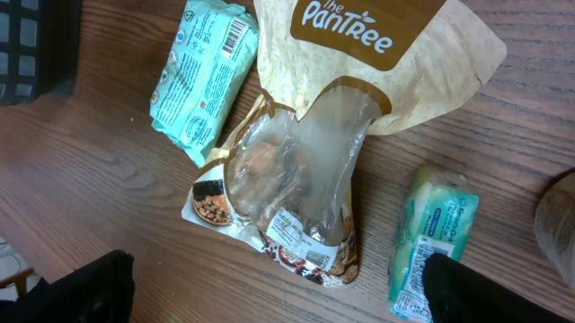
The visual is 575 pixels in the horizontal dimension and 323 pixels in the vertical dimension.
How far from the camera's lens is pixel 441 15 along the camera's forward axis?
147 millimetres

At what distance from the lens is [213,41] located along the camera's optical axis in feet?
0.744

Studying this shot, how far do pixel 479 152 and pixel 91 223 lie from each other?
1.435 feet

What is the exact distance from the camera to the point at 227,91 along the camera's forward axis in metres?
0.223

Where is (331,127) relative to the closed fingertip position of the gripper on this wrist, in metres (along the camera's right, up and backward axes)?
(0.025, 0.052, -0.063)

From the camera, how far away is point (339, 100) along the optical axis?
151 millimetres

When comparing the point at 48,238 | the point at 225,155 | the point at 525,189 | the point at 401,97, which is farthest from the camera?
the point at 48,238

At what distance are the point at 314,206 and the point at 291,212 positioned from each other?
20mm

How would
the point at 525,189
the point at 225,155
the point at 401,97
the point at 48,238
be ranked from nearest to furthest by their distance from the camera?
1. the point at 401,97
2. the point at 525,189
3. the point at 225,155
4. the point at 48,238

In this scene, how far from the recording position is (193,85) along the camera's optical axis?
0.242 m

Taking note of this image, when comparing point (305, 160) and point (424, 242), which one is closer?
point (424, 242)

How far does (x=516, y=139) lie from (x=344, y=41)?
114mm

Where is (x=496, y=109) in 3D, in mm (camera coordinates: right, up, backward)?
(122, 30, -167)

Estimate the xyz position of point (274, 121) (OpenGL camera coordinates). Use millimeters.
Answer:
(-8, 28, -209)

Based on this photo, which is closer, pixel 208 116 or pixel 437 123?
pixel 437 123

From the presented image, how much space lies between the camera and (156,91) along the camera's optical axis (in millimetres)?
247

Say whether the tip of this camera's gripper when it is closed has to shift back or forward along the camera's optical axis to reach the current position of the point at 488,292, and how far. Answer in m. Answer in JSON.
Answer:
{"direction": "back", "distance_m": 0.027}

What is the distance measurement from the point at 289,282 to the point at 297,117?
0.144m

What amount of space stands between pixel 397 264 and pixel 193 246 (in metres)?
0.211

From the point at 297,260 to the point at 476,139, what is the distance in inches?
5.49

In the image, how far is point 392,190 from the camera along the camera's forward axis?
19.9 cm

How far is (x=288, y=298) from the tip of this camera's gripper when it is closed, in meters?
0.177

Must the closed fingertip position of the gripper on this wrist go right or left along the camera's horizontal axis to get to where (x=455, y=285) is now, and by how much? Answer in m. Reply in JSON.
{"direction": "right", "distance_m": 0.046}

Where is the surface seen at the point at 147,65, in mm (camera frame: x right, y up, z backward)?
(-140, 97, -295)

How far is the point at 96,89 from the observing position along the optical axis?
340mm

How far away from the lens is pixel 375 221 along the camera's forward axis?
207 millimetres
